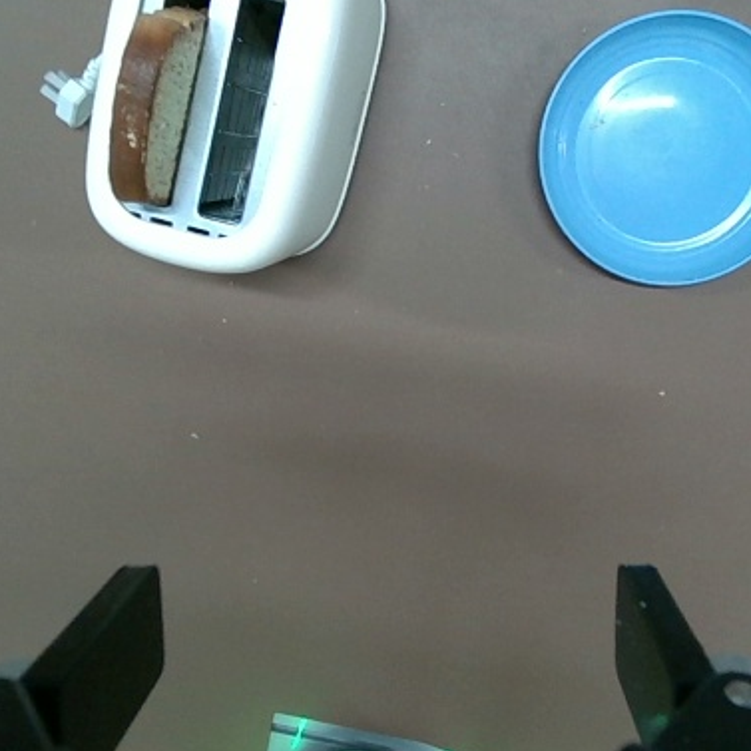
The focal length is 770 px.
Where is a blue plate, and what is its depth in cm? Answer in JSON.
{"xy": [676, 130], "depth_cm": 57.2}
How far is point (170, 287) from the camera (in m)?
0.61
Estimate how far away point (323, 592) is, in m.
0.65
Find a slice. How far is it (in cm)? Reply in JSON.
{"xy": [166, 40], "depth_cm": 39.6}
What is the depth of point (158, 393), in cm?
62.7
